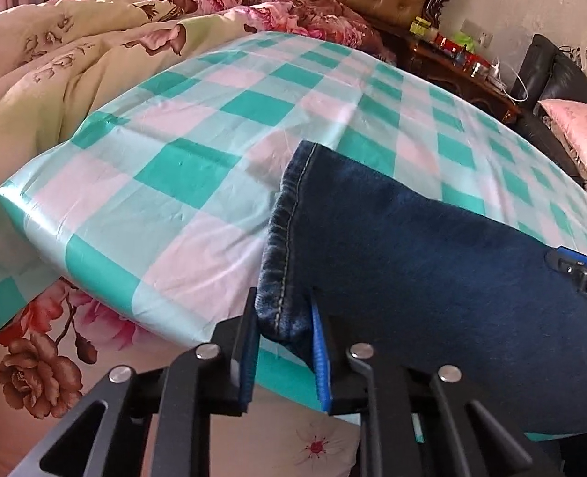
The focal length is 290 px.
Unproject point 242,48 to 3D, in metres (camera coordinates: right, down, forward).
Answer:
(-0.077, -0.290, 0.369)

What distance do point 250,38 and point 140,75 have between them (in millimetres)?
222

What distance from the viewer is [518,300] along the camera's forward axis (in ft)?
0.576

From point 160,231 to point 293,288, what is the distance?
0.083m

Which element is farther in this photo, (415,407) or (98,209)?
(98,209)

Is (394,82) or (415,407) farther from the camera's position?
(394,82)

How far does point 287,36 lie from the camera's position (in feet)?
1.506

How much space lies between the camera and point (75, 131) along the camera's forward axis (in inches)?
10.94

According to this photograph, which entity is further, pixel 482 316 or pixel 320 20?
pixel 320 20

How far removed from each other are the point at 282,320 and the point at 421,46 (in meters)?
1.277

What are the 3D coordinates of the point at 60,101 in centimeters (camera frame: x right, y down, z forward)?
(-29.0, -16.7, 24.1)

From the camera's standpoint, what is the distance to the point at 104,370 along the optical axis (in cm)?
19.7

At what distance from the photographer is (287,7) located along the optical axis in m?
0.669

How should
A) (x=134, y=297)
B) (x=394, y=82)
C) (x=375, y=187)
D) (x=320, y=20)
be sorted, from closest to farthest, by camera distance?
(x=134, y=297), (x=375, y=187), (x=394, y=82), (x=320, y=20)

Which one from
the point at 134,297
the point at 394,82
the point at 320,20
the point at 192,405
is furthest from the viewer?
the point at 320,20

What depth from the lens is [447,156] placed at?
0.305m

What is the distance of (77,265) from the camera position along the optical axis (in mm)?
131

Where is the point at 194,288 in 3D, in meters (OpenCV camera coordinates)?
(-0.049, 0.025, 0.138)

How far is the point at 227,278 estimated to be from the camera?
5.73 inches

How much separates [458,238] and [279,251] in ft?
0.474

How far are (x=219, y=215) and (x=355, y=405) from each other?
13.2 centimetres

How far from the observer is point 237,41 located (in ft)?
1.345
